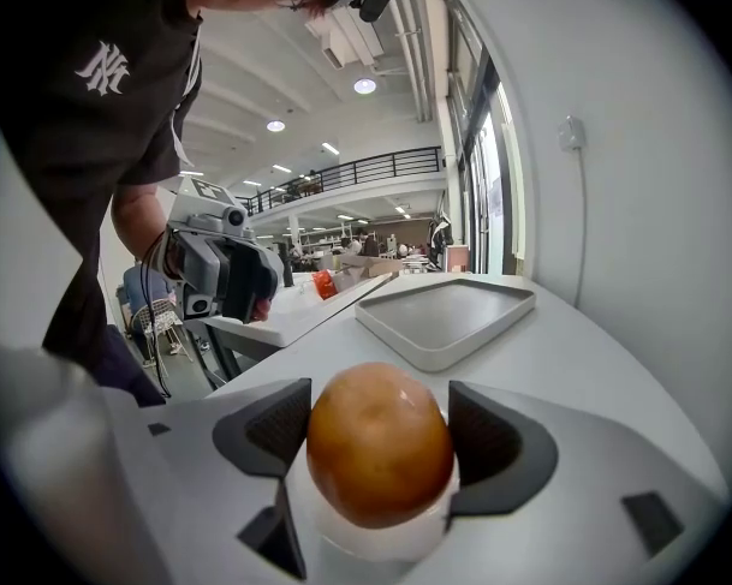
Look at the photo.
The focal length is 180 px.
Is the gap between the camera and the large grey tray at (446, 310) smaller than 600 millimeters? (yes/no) Yes
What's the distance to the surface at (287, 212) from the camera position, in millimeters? Around 5511 millimeters
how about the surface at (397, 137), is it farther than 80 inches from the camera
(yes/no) Yes
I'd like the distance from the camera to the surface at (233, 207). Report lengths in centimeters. Around 17.6 centimeters
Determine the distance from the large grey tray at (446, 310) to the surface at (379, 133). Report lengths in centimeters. Around 558.7 centimeters
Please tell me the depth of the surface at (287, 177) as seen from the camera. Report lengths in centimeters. Around 528.3 centimeters
